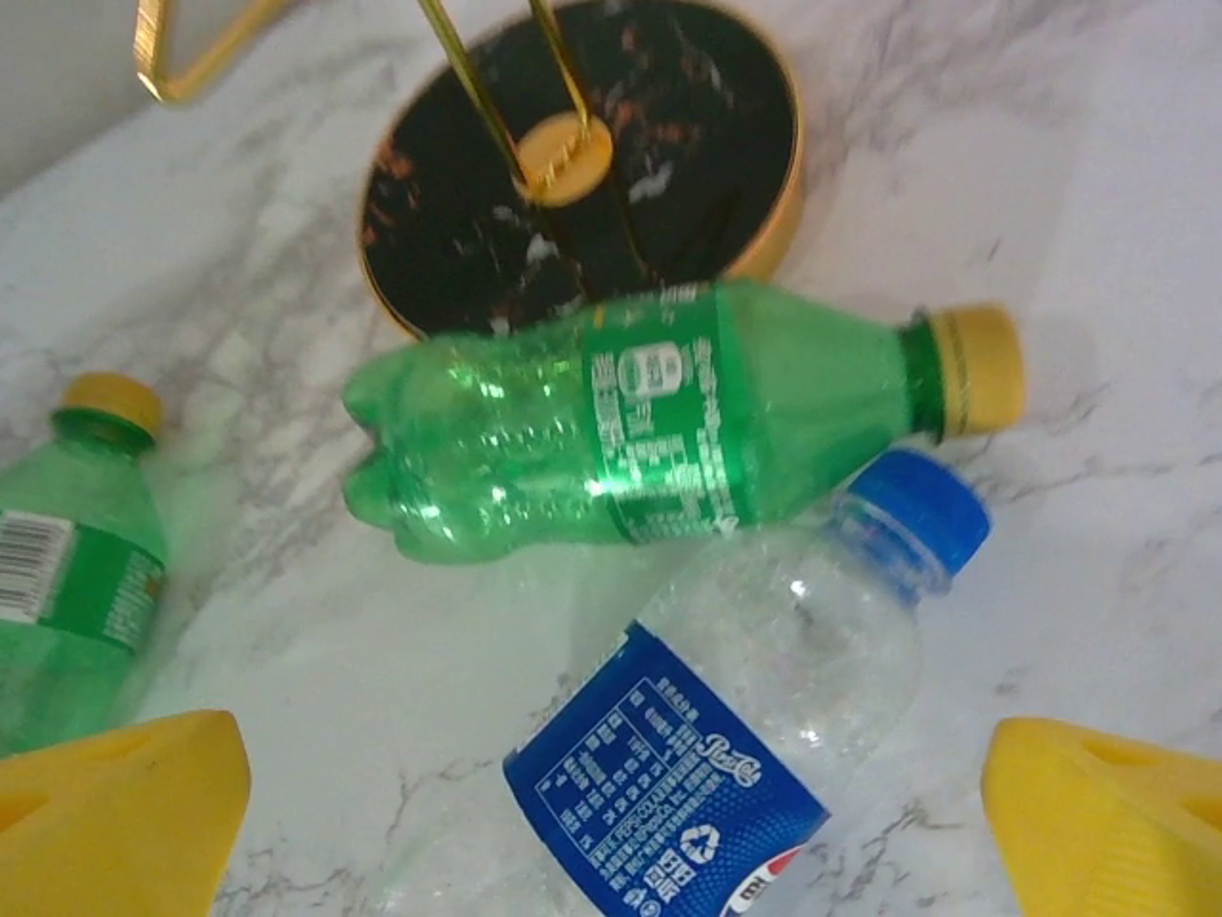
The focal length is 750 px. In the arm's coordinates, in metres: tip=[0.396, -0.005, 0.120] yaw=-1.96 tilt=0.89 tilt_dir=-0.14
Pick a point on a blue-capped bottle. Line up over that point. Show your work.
Blue-capped bottle: pixel (764, 698)
Going straight down, the gripper lands at: (695, 769)
Gap right in the picture ≈ 0.012 m
Gap up in the picture ≈ 0.013 m
Picture right, in the arm's axes = (cos(yaw), sin(yaw)) = (cos(-1.96), sin(-1.96)) = (-0.379, -0.925)
Picture up, in the arm's axes = (-sin(yaw), cos(yaw)) = (0.925, -0.379)
Move = gap right * picture right + gap up * picture up = 0.012 * (-0.379, -0.925) + 0.013 * (0.925, -0.379) = (0.007, -0.016) m
New position = tip + move = (0.396, -0.005) + (0.007, -0.016) = (0.403, -0.021) m
Distance to move = sqrt(0.007^2 + (-0.016)^2) = 0.017 m
Lined up before the move (within 0.02 m)? 0.017 < 0.02, so yes
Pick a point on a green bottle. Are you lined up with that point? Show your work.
Green bottle: pixel (631, 440)
Going straight down, the gripper lands at: (695, 769)
Gap right in the picture ≈ -0.011 m
Gap up in the picture ≈ 0.066 m
Picture right, in the arm's axes = (cos(yaw), sin(yaw)) = (cos(-1.96), sin(-1.96)) = (-0.379, -0.925)
Picture up, in the arm's axes = (-sin(yaw), cos(yaw)) = (0.925, -0.379)
Move = gap right * picture right + gap up * picture up = -0.011 * (-0.379, -0.925) + 0.066 * (0.925, -0.379) = (0.065, -0.015) m
New position = tip + move = (0.396, -0.005) + (0.065, -0.015) = (0.461, -0.020) m
Distance to move = sqrt(0.065^2 + (-0.015)^2) = 0.067 m
Lined up (within 0.02 m)? 0.067 >= 0.02, so no
